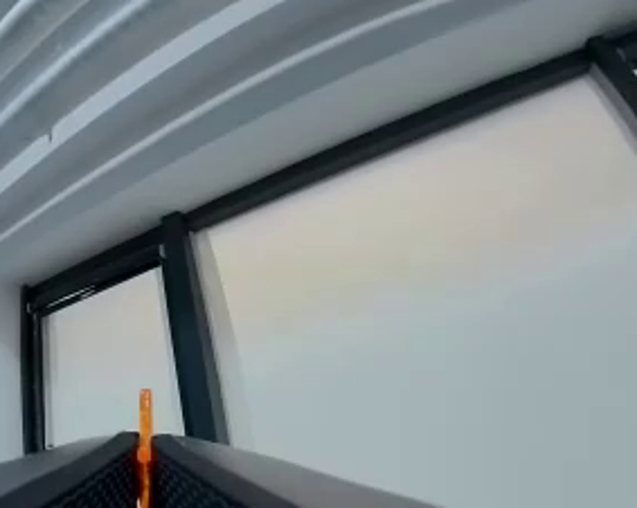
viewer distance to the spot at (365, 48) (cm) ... 89.3
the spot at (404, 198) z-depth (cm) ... 108.8
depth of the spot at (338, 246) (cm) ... 107.8
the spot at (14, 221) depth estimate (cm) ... 101.0
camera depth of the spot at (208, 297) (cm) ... 109.8
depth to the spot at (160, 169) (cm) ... 91.2
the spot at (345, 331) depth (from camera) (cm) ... 99.8
